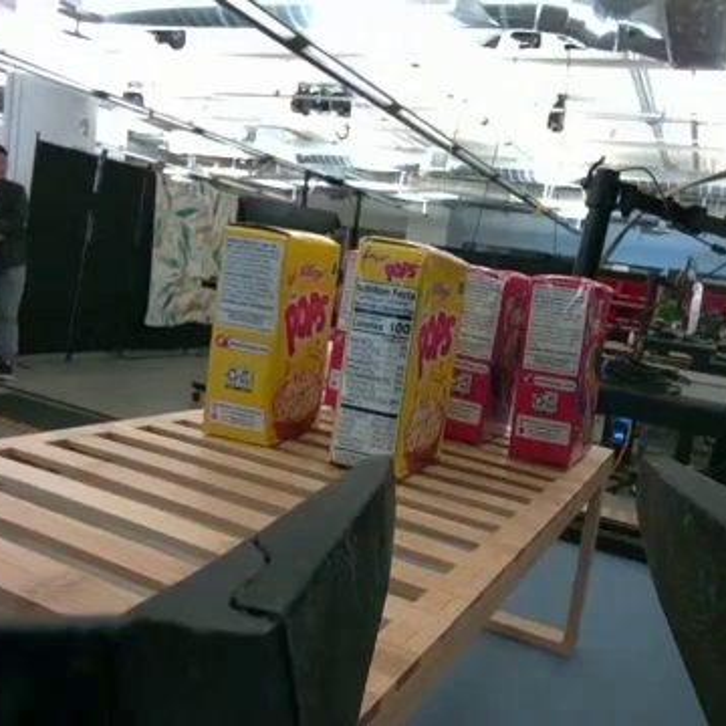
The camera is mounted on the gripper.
the yellow box at (277, 285) width, estimated - 68 millimetres.
